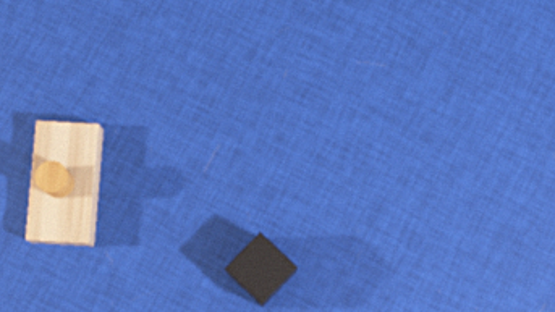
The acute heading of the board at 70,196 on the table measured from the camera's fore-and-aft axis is 4 degrees.
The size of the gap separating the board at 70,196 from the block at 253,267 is 7.4 centimetres.
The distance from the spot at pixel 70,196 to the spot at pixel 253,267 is 10.6 centimetres.
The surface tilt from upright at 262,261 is 90 degrees.
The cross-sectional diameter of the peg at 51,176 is 1.7 centimetres.
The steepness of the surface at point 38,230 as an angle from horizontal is 1 degree.
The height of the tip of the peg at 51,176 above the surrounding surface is 1.7 centimetres.
